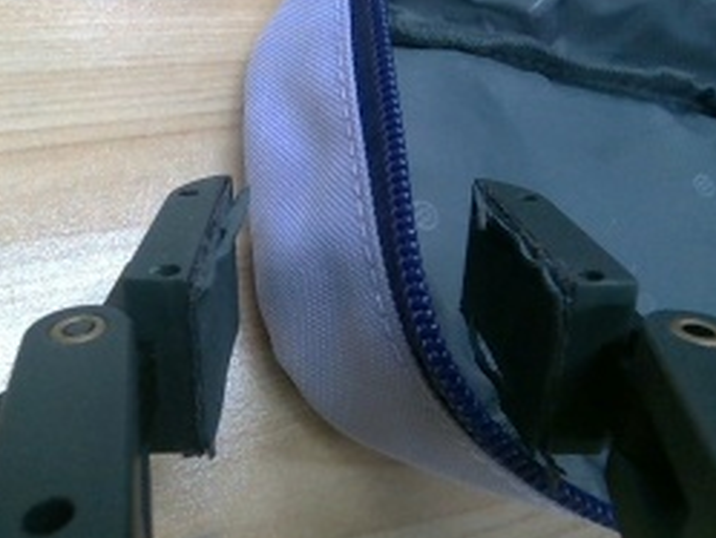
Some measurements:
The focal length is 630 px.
1. Which has the larger depth value, the spot at pixel x=12, y=125 or the spot at pixel x=613, y=392?
A. the spot at pixel x=12, y=125 B. the spot at pixel x=613, y=392
A. the spot at pixel x=12, y=125
2. Which has the larger depth value, the spot at pixel x=245, y=260 or the spot at pixel x=536, y=27?
A. the spot at pixel x=245, y=260 B. the spot at pixel x=536, y=27
B. the spot at pixel x=536, y=27
3. Which has the larger depth value, the spot at pixel x=300, y=139 or the spot at pixel x=441, y=125?
A. the spot at pixel x=300, y=139 B. the spot at pixel x=441, y=125
B. the spot at pixel x=441, y=125
4. Range to the spot at pixel x=346, y=507?
A. 11.3 cm B. 7.8 cm
A. 11.3 cm
5. Distance, the spot at pixel x=441, y=125 to the spot at pixel x=536, y=27?
A. 1.3 cm B. 5.2 cm C. 2.6 cm
B. 5.2 cm
6. Between the spot at pixel x=12, y=125 and the spot at pixel x=300, y=139, what's the distance?
A. 26.1 cm B. 5.9 cm C. 12.5 cm D. 2.8 cm
B. 5.9 cm
7. How much distance lies between the spot at pixel x=613, y=392 and the spot at pixel x=245, y=260, point to point?
A. 1.6 cm B. 6.2 cm C. 3.1 cm D. 0.8 cm
B. 6.2 cm
